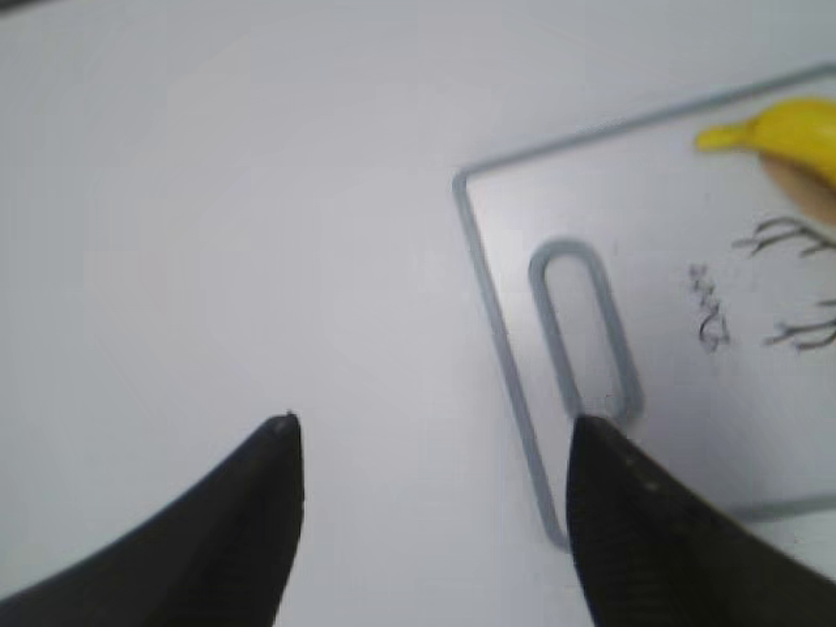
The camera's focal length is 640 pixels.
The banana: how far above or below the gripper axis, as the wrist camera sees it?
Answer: Target offset 3.7 centimetres up.
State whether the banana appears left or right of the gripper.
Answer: Looks like right.
